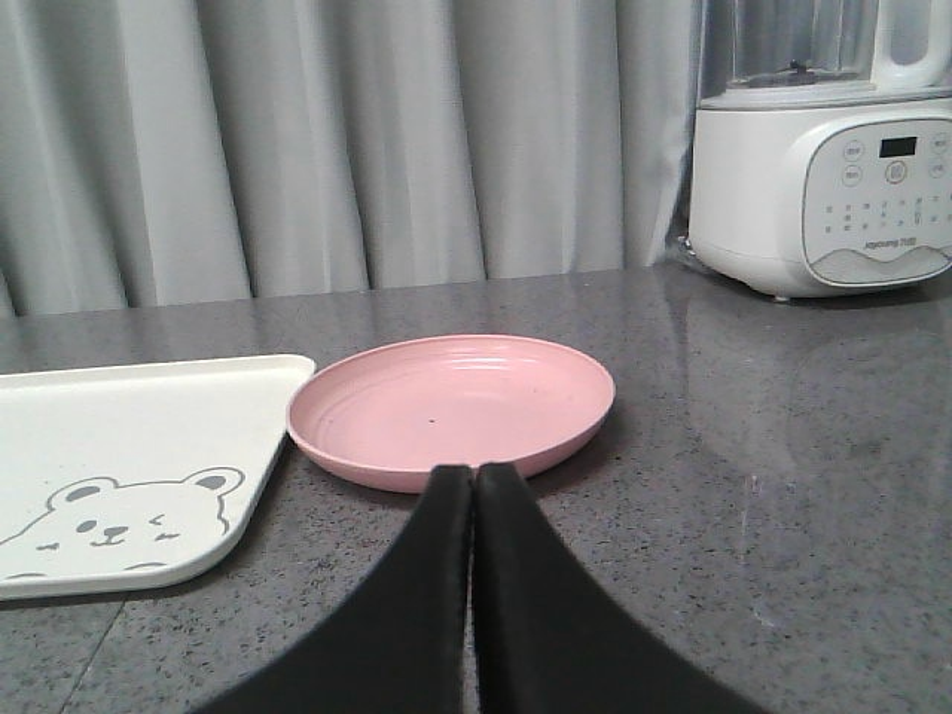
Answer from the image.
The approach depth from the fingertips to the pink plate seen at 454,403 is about 34 cm.
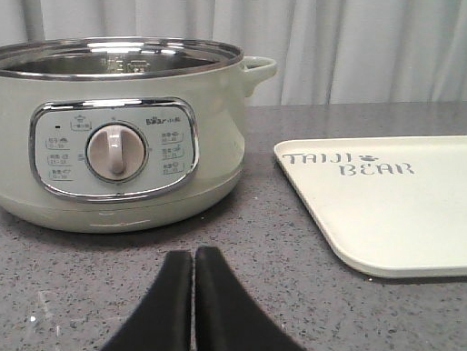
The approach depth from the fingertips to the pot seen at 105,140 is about 19 cm.
